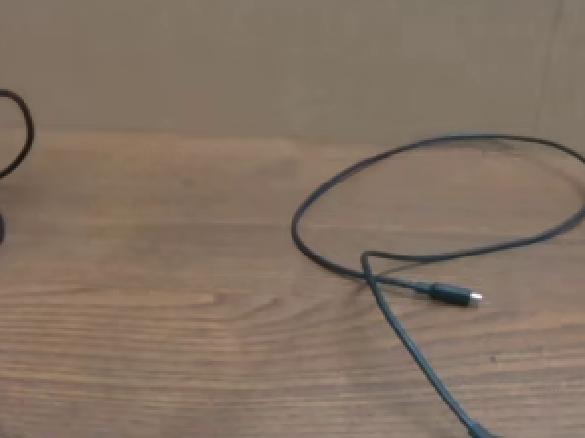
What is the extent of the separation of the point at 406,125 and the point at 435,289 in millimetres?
249

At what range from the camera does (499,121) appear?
0.594 metres

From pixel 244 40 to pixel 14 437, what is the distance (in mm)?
393

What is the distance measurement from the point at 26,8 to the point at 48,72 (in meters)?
0.056

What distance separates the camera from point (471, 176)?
548 mm

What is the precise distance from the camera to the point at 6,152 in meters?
0.593

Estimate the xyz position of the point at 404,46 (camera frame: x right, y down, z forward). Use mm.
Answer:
(100, -153, 573)

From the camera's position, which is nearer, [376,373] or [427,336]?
[376,373]

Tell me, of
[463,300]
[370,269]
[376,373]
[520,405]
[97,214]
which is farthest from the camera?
[97,214]

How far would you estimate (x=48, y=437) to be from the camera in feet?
1.004

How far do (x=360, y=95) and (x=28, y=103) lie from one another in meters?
0.316

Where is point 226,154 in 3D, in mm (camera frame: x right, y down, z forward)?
(-58, -57, 589)

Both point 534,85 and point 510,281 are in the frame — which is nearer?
point 510,281

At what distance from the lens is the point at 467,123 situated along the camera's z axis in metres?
0.597

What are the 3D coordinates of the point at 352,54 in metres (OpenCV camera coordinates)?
(0.055, -0.147, 0.581)

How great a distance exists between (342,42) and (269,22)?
0.066 meters

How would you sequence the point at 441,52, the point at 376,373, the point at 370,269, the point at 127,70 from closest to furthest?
the point at 376,373 < the point at 370,269 < the point at 441,52 < the point at 127,70

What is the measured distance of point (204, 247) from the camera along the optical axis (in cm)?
45.1

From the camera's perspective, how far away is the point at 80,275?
1.389 ft

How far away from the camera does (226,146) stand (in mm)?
603

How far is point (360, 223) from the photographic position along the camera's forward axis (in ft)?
1.573

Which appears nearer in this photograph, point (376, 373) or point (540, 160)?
point (376, 373)

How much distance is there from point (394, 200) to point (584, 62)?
8.79 inches
